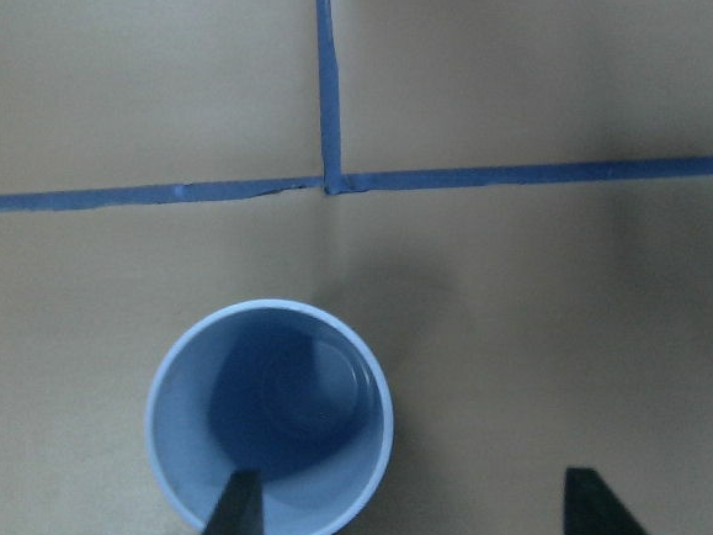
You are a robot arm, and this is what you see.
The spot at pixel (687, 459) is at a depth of 27 centimetres.
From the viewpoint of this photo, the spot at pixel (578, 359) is 28 centimetres away.
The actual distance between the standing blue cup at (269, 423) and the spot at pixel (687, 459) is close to 20 centimetres.
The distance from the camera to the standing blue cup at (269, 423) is 27 centimetres.
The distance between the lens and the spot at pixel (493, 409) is 28 centimetres.
